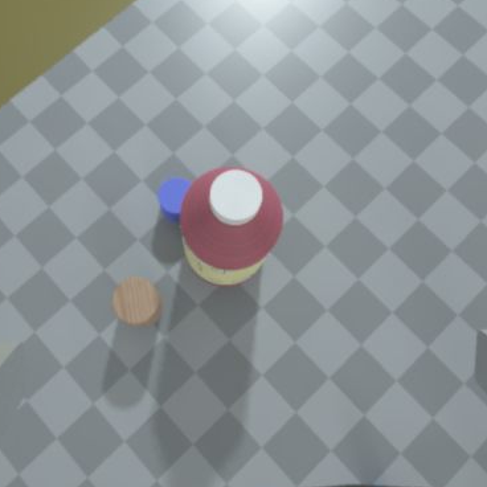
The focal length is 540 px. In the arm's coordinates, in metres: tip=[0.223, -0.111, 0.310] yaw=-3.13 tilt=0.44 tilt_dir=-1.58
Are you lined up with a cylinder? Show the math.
Cylinder: at (136, 302)
Spot straight below the gripper: (213, 353)
Error right in the image: about -0.058 m
Error up in the image: about 0.039 m
Image right, in the arm's axes = (cos(yaw), sin(yaw)) = (cos(-3.13), sin(-3.13)) = (-1.000, -0.012)
Image up, in the arm's axes = (-sin(yaw), cos(yaw)) = (0.012, -1.000)
Move = error right * image right + error up * image up = -0.058 * (-1.000, -0.012) + 0.039 * (0.012, -1.000) = (0.058, -0.038) m
New position = tip + move = (0.223, -0.111) + (0.058, -0.038) = (0.281, -0.149) m
Length of the move = sqrt(0.058^2 + (-0.038)^2) = 0.069 m
Lined up (within 0.02 m)? 0.069 >= 0.02, so no
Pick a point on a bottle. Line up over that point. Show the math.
Bottle: at (228, 228)
Spot straight below the gripper: (213, 353)
Error right in the image: about 0.008 m
Error up in the image: about 0.073 m
Image right, in the arm's axes = (cos(yaw), sin(yaw)) = (cos(-3.13), sin(-3.13)) = (-1.000, -0.012)
Image up, in the arm's axes = (-sin(yaw), cos(yaw)) = (0.012, -1.000)
Move = error right * image right + error up * image up = 0.008 * (-1.000, -0.012) + 0.073 * (0.012, -1.000) = (-0.007, -0.073) m
New position = tip + move = (0.223, -0.111) + (-0.007, -0.073) = (0.216, -0.184) m
Length of the move = sqrt((-0.007)^2 + (-0.073)^2) = 0.073 m
Already lined up (within 0.02 m)? 0.073 >= 0.02, so no
